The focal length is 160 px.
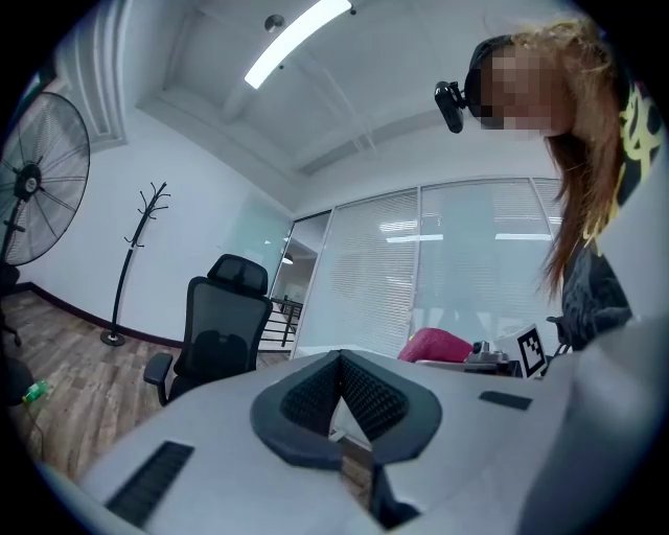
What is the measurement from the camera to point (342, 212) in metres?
1.969

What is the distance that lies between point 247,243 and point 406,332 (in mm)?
2214

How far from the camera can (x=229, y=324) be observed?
2.641 feet

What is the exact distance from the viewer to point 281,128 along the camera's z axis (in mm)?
1999

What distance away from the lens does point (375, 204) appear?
5.547ft

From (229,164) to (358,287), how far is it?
2499 millimetres

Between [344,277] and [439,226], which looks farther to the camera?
[344,277]

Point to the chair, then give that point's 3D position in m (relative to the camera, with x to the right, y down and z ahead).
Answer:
(215, 324), at (-0.695, 0.322, 0.749)

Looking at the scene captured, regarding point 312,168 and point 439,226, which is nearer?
point 439,226

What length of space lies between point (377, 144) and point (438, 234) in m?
1.877

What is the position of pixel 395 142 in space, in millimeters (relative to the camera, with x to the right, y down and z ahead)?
(849, -1828, 1849)

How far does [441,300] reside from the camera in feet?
3.307

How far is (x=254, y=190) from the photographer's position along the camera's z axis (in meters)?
2.114

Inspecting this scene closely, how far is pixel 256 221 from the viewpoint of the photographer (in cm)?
216.1

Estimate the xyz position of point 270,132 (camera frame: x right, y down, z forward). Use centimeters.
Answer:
(-113.8, -233.5, 207.6)

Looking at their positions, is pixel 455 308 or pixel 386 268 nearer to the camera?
pixel 455 308

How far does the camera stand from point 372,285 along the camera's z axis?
1.391 meters

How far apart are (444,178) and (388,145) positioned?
1.150 meters
